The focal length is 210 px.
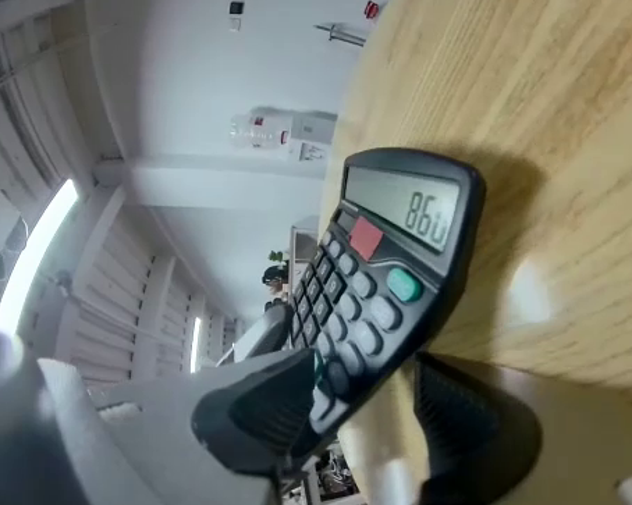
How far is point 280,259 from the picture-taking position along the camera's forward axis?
280.1 centimetres

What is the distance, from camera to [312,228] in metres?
2.717

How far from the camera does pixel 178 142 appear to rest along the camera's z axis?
158.4 cm

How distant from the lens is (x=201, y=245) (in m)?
2.849

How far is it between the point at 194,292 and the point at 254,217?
8.891 feet

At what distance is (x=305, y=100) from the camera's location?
1.400 meters

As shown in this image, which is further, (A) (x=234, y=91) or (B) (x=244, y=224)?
(B) (x=244, y=224)

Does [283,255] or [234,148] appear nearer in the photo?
[234,148]

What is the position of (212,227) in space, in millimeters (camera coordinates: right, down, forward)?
(-1303, -305, 2561)

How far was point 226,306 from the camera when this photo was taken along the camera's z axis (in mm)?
4824

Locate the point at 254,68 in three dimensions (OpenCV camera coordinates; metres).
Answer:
(-0.492, -1.264, 1.185)

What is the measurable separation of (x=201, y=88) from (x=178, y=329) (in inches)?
150.18

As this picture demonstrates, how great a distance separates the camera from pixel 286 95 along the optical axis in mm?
1361

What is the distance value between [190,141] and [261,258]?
1926 millimetres

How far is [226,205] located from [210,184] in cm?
27.6

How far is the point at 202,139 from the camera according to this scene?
1.602m

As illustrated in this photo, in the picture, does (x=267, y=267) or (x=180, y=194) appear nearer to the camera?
(x=180, y=194)
